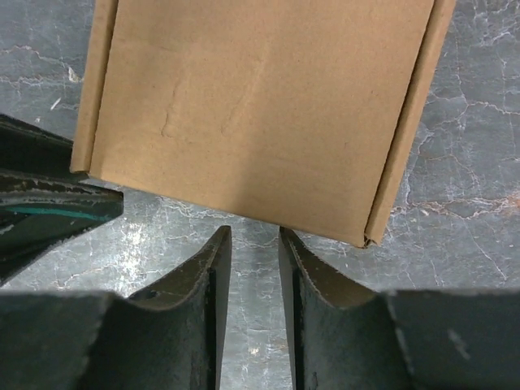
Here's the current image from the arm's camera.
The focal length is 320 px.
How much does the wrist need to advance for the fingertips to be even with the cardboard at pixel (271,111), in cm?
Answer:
0.9cm.
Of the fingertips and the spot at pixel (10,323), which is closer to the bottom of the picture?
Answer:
The spot at pixel (10,323).
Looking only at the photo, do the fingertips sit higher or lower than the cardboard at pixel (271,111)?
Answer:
Lower.
